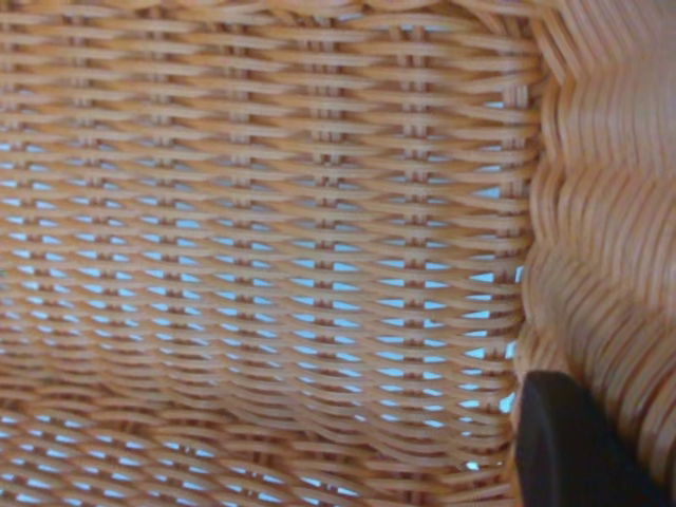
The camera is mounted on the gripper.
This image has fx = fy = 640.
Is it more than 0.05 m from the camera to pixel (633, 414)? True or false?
true

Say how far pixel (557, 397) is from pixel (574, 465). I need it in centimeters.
2.0 cm

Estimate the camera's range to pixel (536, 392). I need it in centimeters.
11.6 cm from the camera.

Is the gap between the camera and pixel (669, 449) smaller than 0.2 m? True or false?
true

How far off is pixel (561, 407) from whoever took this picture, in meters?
About 0.108 m from the camera.

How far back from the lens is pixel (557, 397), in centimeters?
Somewhere near 11.1 cm.

